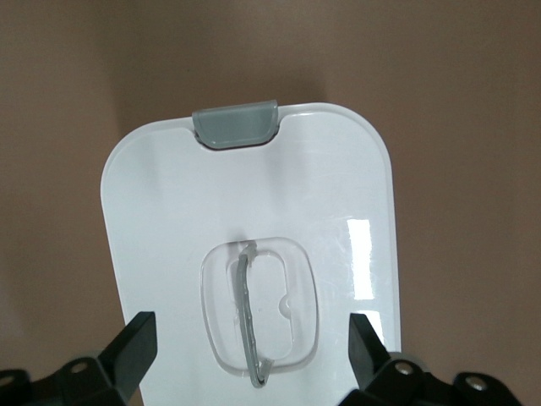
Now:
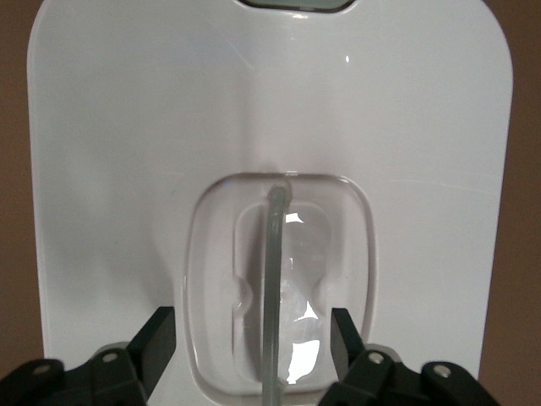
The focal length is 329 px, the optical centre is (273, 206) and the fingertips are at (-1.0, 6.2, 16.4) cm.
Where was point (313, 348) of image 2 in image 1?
[285, 339]
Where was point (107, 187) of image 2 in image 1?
[153, 260]
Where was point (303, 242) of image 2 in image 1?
[270, 276]
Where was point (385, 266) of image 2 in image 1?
[323, 284]
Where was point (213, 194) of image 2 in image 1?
[211, 255]
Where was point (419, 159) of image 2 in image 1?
[332, 218]
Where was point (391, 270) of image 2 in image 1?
[328, 285]
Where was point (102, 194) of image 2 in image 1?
[151, 265]
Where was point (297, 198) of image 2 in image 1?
[261, 251]
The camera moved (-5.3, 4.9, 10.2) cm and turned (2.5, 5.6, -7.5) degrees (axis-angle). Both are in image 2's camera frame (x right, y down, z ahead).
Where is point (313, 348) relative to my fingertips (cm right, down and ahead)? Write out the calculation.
Match in image 1: (285, 339)
Lens distortion: small
With the camera's turn undone = (285, 339) rotated by (-2.5, -5.6, 7.5) degrees = (234, 355)
Parallax in x = 234 - 313 = -79 px
Pixels from centre = 234 - 273 = -39 px
Depth = (focal length * move right - pixels from centre * move ahead) / parallax = (329 * (-5.3) - (-39) * 10.2) / (-79) = (-1743.7 - (-397.8)) / (-79) = -1345.9 / (-79) = 17.0 cm
Right of the camera = (x - centre x) * depth / focal length = (313 - 273) * 17.0 / 329 = 2.1 cm
Down from the camera = (y - centre y) * depth / focal length = (348 - 206) * 17.0 / 329 = 7.3 cm
Offset = (right, down, depth) - fingertips = (2.1, 7.3, 17.0) - (-1.0, 6.2, 16.4) = (3.1, 1.1, 0.6) cm
Between the fingers? maybe
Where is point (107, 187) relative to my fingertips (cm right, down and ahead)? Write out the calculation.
Match in image 1: (153, 260)
Lens distortion: small
With the camera's turn undone = (153, 260) rotated by (-2.5, -5.6, 7.5) degrees = (107, 258)
Parallax in y = 258 - 187 = 71 px
Pixels from centre = 258 - 206 = 52 px
Depth = (focal length * move down - pixels from centre * move ahead) / parallax = (329 * 4.9 - 52 * 10.2) / 71 = (1612.1 - 530.4) / 71 = 1081.7 / 71 = 15.2 cm
Right of the camera = (x - centre x) * depth / focal length = (107 - 273) * 15.2 / 329 = -7.7 cm
Down from the camera = (y - centre y) * depth / focal length = (187 - 206) * 15.2 / 329 = -0.9 cm
Offset = (right, down, depth) - fingertips = (-7.7, -0.9, 15.2) - (-1.0, 6.2, 16.4) = (-6.7, -7.1, -1.2) cm
Between the fingers? no
